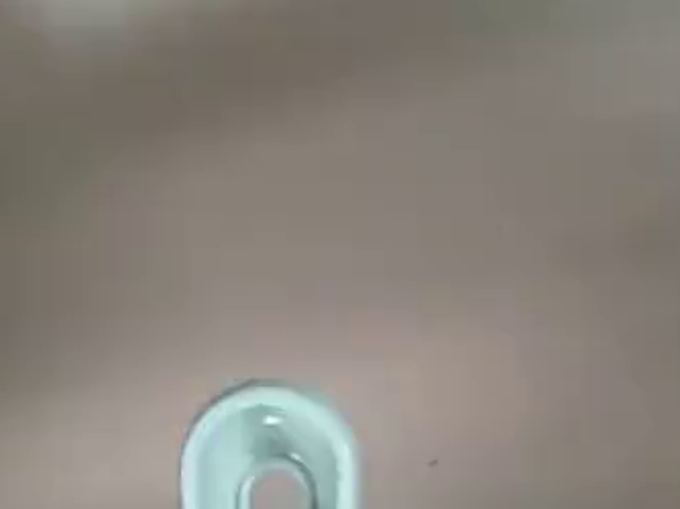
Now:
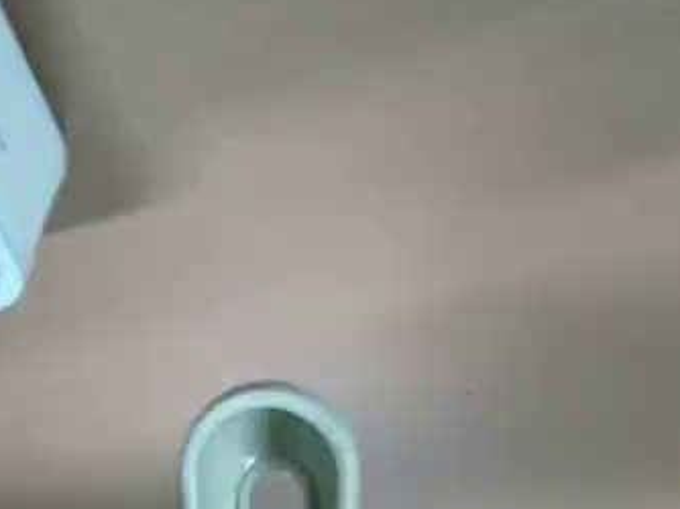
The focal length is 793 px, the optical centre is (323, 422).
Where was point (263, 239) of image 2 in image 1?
[192, 244]
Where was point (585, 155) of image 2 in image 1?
[563, 156]
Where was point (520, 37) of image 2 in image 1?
[481, 4]
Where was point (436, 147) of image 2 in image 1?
[390, 137]
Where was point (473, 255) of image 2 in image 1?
[437, 278]
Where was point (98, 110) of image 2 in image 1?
[7, 73]
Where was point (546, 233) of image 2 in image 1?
[522, 254]
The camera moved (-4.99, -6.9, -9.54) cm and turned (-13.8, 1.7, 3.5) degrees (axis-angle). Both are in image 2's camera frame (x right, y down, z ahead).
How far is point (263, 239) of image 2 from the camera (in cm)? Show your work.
Same point in image 1: (192, 244)
Lens distortion: small
Corrected for the turn = (192, 244) rotated by (13.8, -1.7, -3.5) degrees = (137, 36)
Shift in y = 36 - 239 = -203 px
Pixels from centre = 36 - 422 = -386 px
Depth = (focal length * move down - pixels from centre * move ahead) / shift = (793 * (-6.9) - (-386) * (-9.54)) / (-203) = (-5471.7 - 3682.44) / (-203) = -9154.14 / (-203) = 45.1 cm
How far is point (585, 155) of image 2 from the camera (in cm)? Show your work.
Same point in image 1: (563, 156)
Lens distortion: small
Corrected for the turn = (563, 156) rotated by (13.8, -1.7, -3.5) degrees = (541, -92)
Shift in y = -92 - 155 = -247 px
Pixels from centre = -92 - 422 = -514 px
Depth = (focal length * move down - pixels from centre * move ahead) / shift = (793 * (-6.9) - (-514) * (-9.54)) / (-247) = (-5471.7 - 4903.56) / (-247) = -10375.26 / (-247) = 42.0 cm
